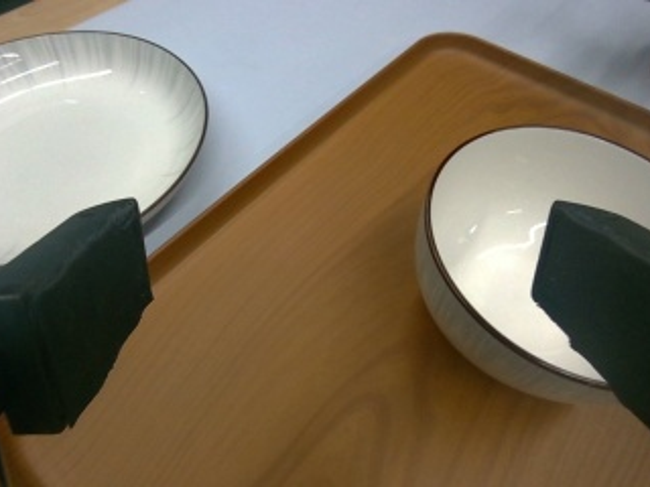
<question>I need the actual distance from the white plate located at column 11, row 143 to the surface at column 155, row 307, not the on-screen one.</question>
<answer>Roughly 15.5 cm</answer>
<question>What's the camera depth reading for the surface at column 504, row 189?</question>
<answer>Roughly 20.7 cm</answer>
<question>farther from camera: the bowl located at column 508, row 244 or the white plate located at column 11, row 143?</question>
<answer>The white plate</answer>
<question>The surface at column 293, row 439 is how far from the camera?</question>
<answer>Roughly 18.1 cm</answer>
